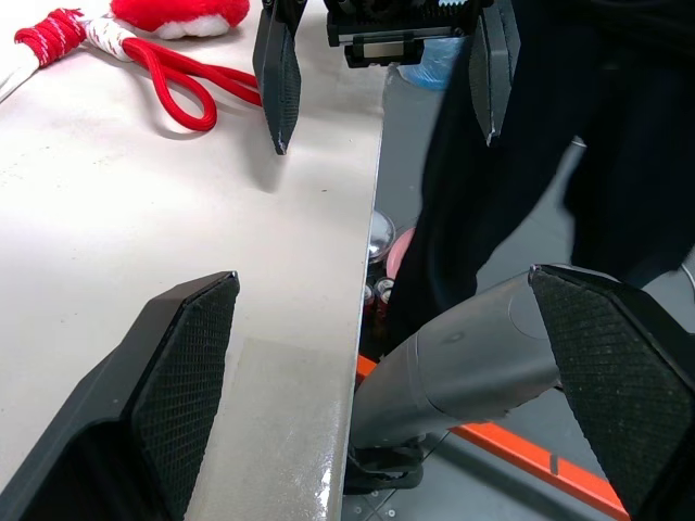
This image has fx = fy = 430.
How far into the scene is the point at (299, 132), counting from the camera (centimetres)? 19.2
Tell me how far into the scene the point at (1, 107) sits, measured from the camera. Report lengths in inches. 7.3
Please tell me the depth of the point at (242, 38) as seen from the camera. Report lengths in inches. 9.9
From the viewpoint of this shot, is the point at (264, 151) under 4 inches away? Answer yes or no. no
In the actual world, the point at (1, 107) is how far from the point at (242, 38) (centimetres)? 12.9
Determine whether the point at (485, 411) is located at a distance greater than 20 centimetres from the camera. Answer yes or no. yes
